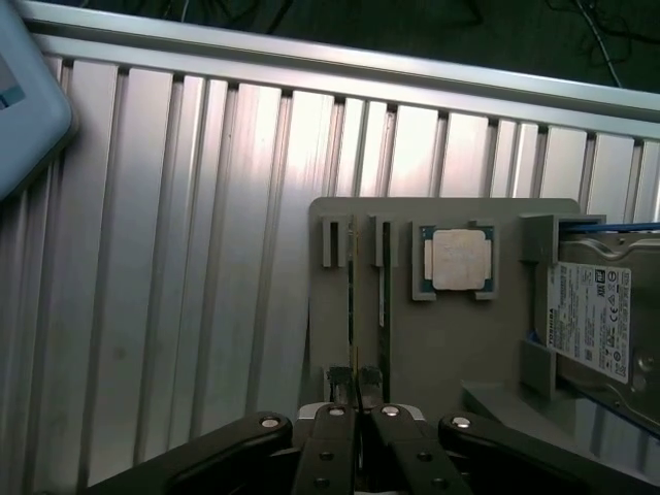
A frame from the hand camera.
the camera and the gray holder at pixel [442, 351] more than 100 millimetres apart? yes
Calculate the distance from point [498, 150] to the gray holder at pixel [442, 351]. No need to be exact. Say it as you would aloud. one hundred sixty millimetres
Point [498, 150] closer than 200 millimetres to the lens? no
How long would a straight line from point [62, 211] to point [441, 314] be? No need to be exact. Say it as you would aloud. two hundred ninety millimetres
